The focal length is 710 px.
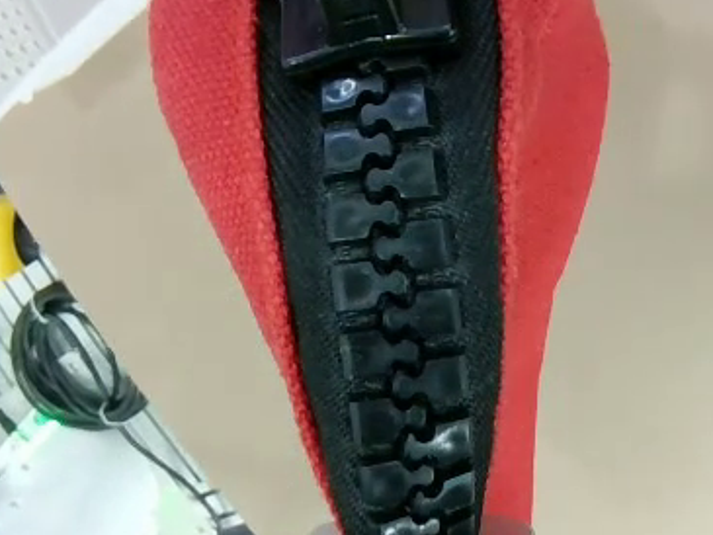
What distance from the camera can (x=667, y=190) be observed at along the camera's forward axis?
320 mm

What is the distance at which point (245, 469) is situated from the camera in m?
0.461

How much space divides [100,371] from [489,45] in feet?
2.041

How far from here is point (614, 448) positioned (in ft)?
1.257

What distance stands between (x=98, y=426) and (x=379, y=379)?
2.064 ft

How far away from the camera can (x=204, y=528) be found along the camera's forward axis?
0.673 metres

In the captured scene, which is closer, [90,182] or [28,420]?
[90,182]

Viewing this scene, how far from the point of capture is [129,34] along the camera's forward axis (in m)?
0.364

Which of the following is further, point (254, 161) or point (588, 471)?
point (588, 471)

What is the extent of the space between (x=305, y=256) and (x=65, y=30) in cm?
36.3

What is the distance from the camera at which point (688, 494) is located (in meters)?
0.383

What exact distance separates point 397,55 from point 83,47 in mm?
271

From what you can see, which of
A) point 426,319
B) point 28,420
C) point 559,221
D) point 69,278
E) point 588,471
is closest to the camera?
point 426,319

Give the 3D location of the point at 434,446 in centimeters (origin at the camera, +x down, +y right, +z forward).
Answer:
(1.9, 0.8, 7.4)

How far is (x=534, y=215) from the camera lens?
0.096 metres

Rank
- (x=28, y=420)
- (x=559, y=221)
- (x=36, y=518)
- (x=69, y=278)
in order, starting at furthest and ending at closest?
(x=28, y=420) → (x=36, y=518) → (x=69, y=278) → (x=559, y=221)

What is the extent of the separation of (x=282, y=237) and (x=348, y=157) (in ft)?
0.041

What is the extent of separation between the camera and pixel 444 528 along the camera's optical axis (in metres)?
0.077

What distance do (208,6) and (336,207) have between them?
33 mm

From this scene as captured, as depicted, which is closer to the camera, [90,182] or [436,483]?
[436,483]

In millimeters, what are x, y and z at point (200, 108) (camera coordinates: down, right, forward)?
(-19, -19, 82)

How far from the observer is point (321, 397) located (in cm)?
7.7

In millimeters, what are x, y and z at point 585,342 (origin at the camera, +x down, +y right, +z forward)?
(40, 121, 363)
